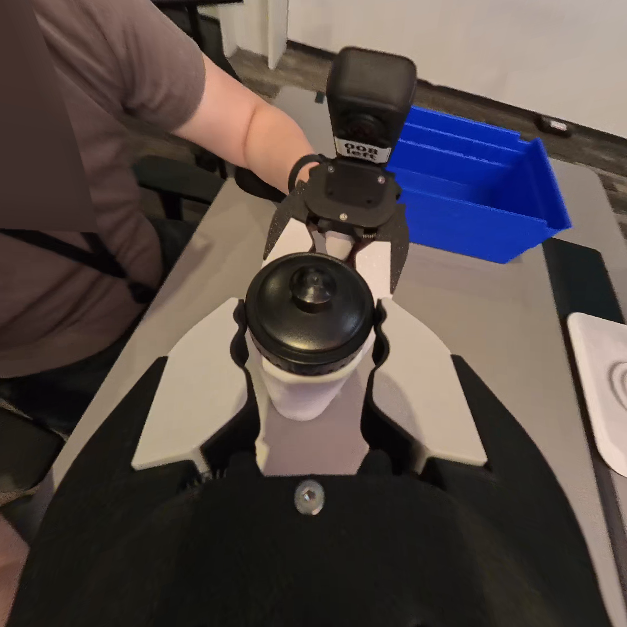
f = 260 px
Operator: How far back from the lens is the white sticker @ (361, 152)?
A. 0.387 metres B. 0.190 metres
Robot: B.
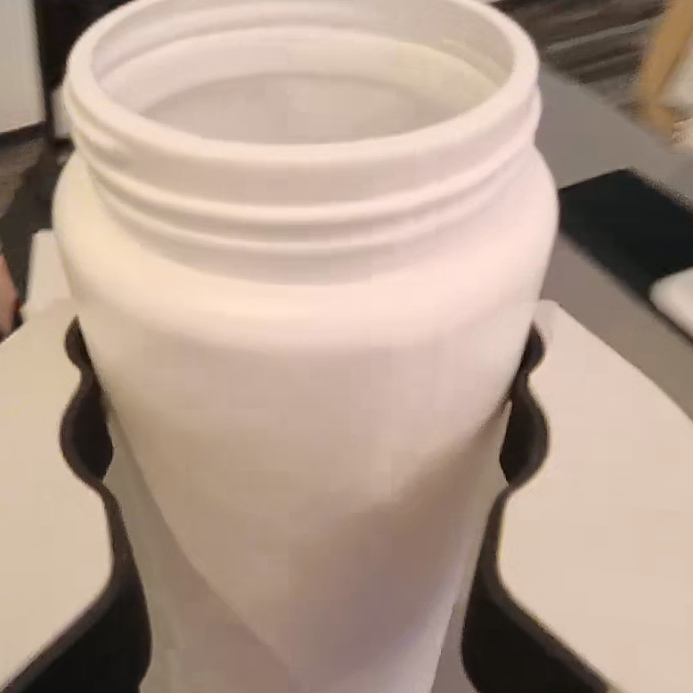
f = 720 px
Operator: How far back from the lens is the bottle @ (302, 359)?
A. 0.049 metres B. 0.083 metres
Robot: B.
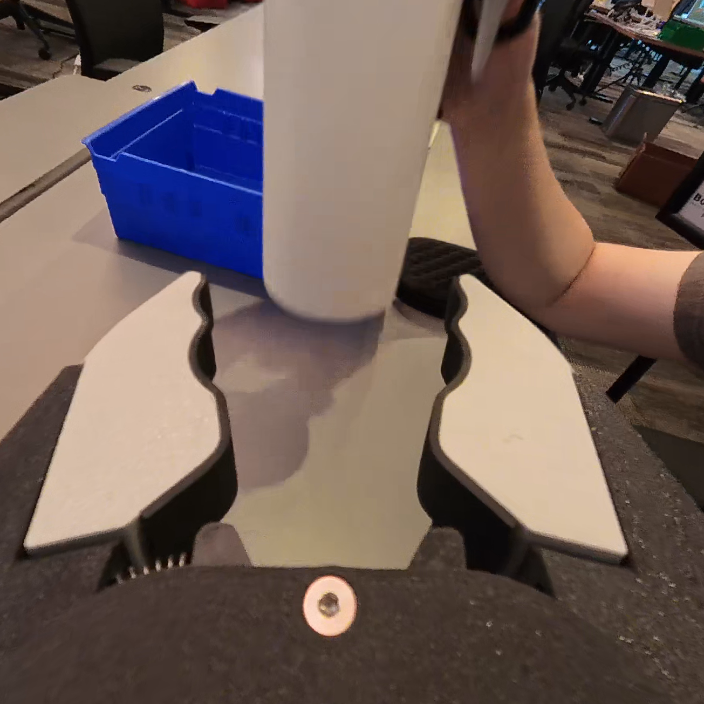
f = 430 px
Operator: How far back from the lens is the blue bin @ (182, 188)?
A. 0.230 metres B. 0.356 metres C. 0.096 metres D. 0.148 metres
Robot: B.
